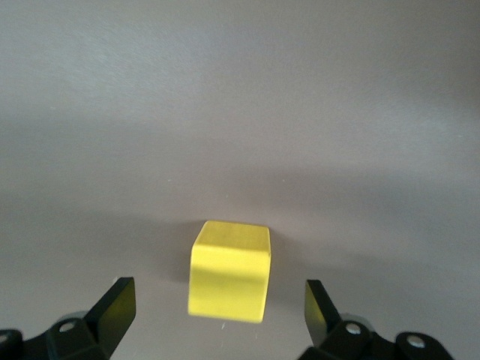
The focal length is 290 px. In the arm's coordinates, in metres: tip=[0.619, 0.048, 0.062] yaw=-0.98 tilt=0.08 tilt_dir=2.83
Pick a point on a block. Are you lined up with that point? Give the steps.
Block: at (230, 251)
Where the gripper would land: (225, 273)
Gap right in the picture ≈ 0.003 m
Gap up in the picture ≈ 0.014 m
Picture right, in the arm's axes = (cos(yaw), sin(yaw)) = (cos(-0.98), sin(-0.98)) = (0.557, -0.830)
Picture up, in the arm's axes = (-sin(yaw), cos(yaw)) = (0.830, 0.557)
Move = gap right · picture right + gap up · picture up = 0.003 · (0.557, -0.830) + 0.014 · (0.830, 0.557) = (0.013, 0.005) m
New position = tip + move = (0.619, 0.048) + (0.013, 0.005) = (0.632, 0.053) m
Distance to move = √(0.013² + 0.005²) = 0.014 m
Lined up (within 0.02 m)? 0.014 < 0.02, so yes
